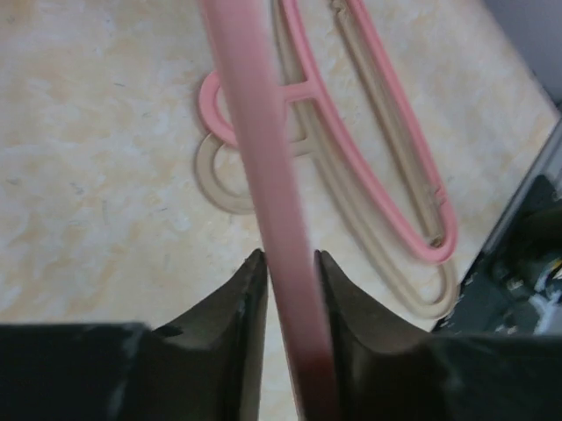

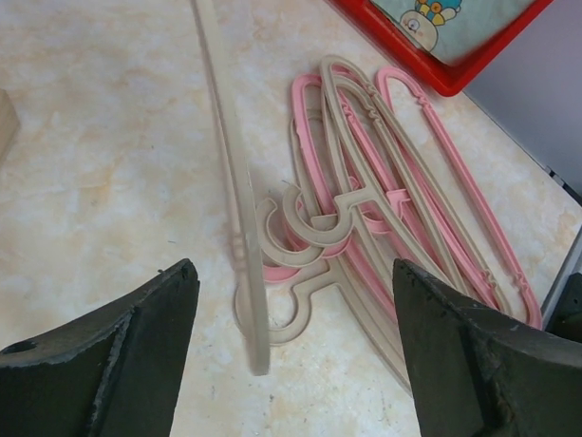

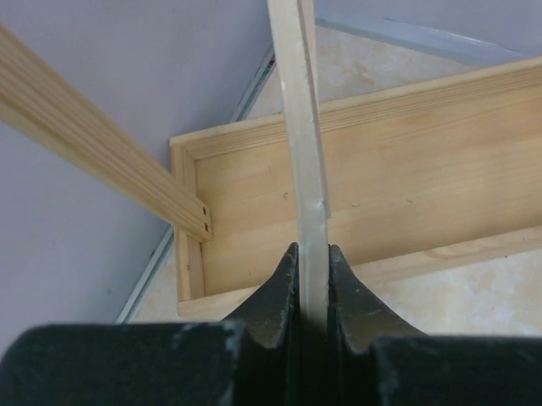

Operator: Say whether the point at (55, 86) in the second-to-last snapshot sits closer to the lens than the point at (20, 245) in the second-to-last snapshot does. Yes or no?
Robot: no
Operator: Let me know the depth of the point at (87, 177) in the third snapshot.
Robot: about 44.0 centimetres
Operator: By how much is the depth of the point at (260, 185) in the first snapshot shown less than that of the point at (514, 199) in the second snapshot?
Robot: 48.6 centimetres
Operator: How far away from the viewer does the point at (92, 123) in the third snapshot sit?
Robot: about 29.8 centimetres
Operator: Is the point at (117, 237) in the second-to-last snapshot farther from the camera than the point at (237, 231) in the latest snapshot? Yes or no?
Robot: no
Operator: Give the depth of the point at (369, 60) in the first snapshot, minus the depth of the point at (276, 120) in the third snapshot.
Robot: -10.1 centimetres
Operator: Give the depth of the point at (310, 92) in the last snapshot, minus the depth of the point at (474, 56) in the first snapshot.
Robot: -42.4 centimetres
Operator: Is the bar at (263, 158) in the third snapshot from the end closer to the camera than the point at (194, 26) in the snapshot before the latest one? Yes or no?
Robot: yes
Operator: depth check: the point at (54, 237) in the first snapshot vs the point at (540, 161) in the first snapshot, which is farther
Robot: the point at (540, 161) in the first snapshot
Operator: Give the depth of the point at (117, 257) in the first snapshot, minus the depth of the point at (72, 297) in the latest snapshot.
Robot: -20.8 centimetres
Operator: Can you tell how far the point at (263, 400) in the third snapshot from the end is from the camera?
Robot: about 29.9 centimetres
